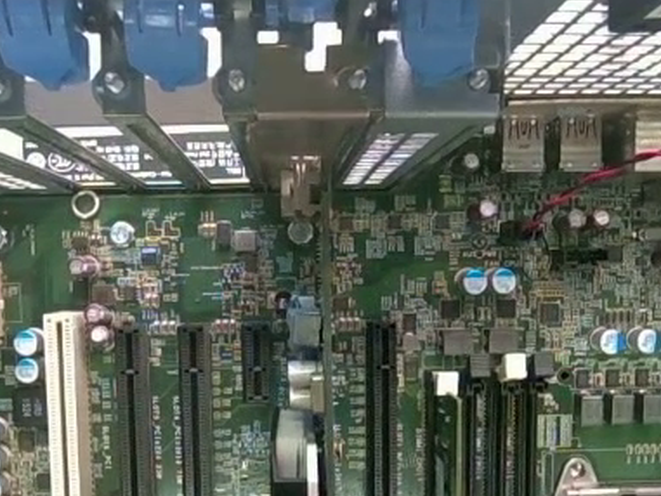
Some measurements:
* **pixel 143,292 compared to pixel 311,424, nearer:** pixel 311,424
* **camera range to pixel 635,195:** 23.4 cm
* **viewer distance to pixel 384,453:** 22.3 cm
